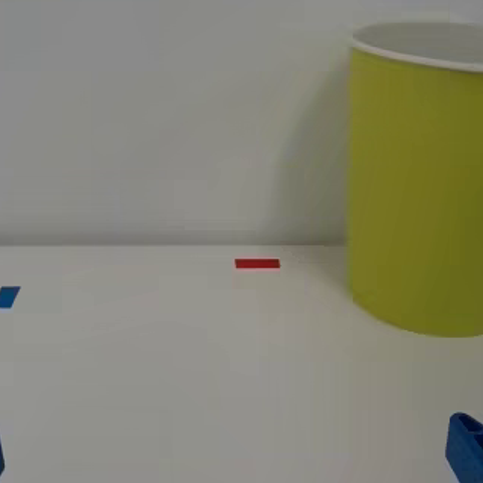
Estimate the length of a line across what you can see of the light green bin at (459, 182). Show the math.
Real size ~ 28.0 cm
Edge pixels: (467, 337), (472, 25)
Size in the image = sqrt((472 - 467)**2 + (337 - 25)**2) = 312 px
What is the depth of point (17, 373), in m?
0.469
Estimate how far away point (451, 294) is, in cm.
48.5
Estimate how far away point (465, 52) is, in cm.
53.7
